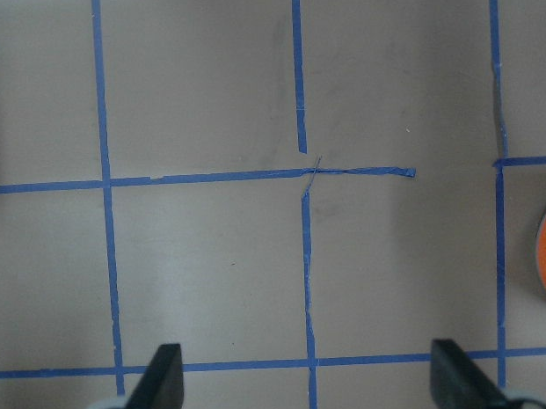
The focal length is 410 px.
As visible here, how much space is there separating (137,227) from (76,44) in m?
0.23

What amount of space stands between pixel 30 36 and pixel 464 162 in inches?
21.42

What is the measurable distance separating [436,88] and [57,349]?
0.57 metres

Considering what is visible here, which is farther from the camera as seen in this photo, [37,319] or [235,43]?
[37,319]

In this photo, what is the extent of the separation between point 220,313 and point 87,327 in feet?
0.56

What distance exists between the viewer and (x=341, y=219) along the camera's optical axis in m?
0.50

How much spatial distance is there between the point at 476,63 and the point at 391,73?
102 millimetres

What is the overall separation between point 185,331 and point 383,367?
0.26 metres

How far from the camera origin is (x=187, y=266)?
1.671ft

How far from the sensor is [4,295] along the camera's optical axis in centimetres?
51.5

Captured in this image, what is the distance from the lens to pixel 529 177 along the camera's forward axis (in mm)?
495

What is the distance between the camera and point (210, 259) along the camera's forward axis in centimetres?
50.8

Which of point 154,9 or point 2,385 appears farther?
point 2,385

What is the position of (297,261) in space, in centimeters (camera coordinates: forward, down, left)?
(50.8, 7.1, -3.1)

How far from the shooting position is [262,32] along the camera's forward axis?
48.3cm

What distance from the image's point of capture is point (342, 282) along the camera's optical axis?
0.51m

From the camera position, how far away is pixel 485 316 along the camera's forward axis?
512mm

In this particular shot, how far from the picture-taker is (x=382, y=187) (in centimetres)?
49.9

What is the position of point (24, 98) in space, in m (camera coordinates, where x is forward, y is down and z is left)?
(0.492, -0.128, 0.301)

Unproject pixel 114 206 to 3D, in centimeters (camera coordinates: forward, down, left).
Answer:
(50.3, 0.2, 19.5)

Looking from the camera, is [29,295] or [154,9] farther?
[29,295]
